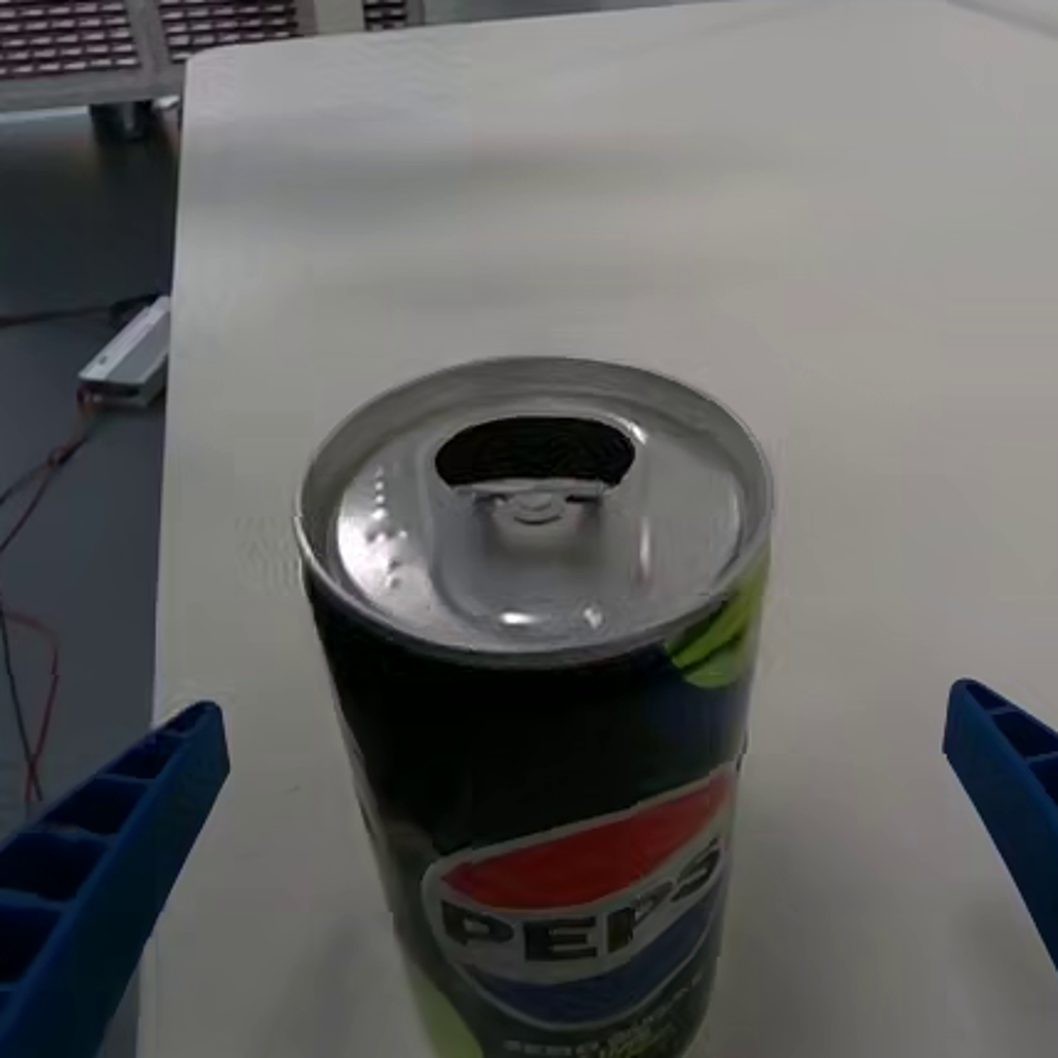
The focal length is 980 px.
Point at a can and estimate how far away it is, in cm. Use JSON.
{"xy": [545, 735], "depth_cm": 9.1}
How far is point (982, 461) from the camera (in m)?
0.28
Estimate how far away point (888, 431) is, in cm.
29.2
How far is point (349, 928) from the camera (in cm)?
16.9
